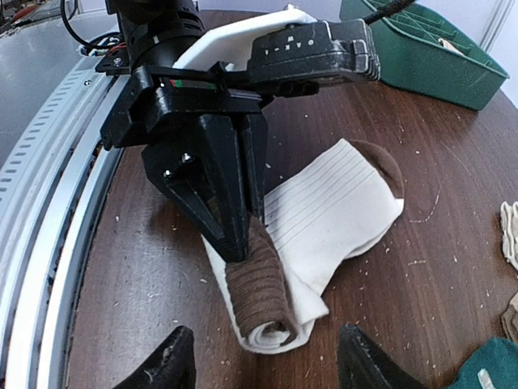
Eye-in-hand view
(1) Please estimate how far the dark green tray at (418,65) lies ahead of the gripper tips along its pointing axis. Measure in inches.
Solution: Around 10.8 in
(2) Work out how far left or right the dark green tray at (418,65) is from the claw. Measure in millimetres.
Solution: 203 mm right
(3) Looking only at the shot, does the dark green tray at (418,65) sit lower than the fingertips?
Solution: No
